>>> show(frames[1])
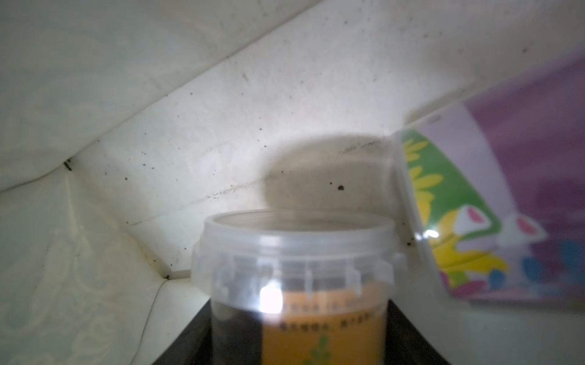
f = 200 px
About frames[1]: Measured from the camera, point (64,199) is 109 millimetres away.
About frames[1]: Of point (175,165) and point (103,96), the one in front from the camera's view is point (103,96).
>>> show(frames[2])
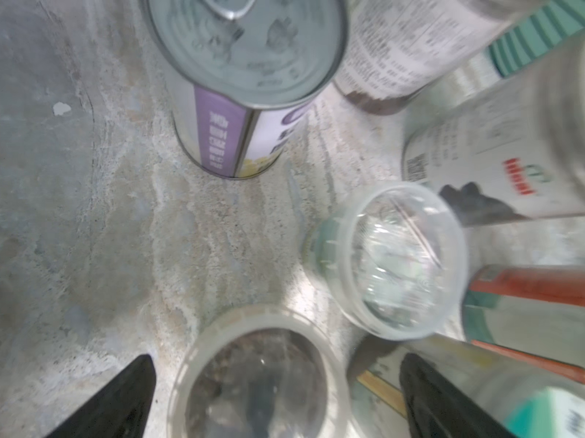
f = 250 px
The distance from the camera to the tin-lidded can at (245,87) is 81 millimetres.
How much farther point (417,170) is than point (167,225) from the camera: 37 millimetres.
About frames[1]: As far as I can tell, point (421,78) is 72 millimetres from the camera.
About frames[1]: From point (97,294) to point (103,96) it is 102 millimetres.
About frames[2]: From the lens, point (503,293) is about 176 millimetres away.
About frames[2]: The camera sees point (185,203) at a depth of 145 millimetres.
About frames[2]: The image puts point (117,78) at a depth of 140 millimetres.
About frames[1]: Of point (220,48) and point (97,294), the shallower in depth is point (220,48).
